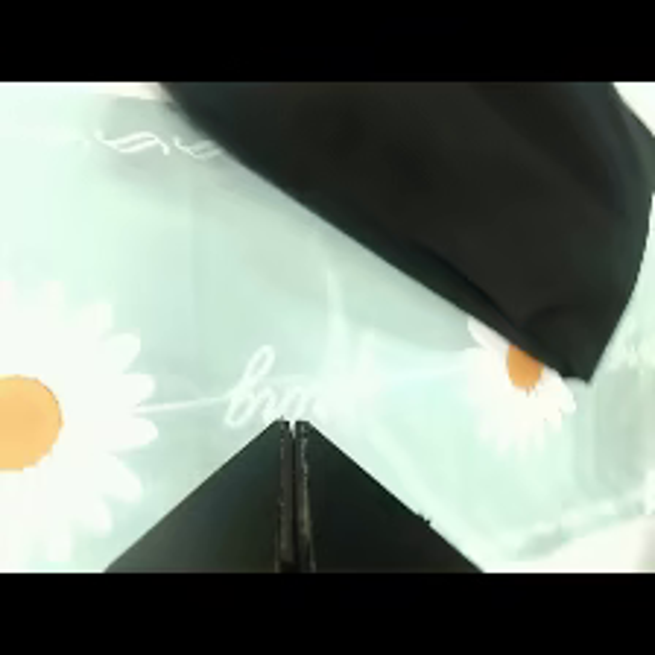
Seen from the camera, point (314, 133) lies at a depth of 0.353 m.
Seen from the camera, point (583, 121) lies at a depth of 0.470 m.
Seen from the camera, point (97, 162) lies at a depth of 0.295 m.
Seen from the camera, point (413, 106) lies at a depth of 0.389 m.
Seen from the camera, point (188, 369) lies at a depth of 0.322 m.
Seen from the camera, point (191, 478) lies at a depth of 0.325 m.
From the lens, point (57, 206) is about 0.286 m away.
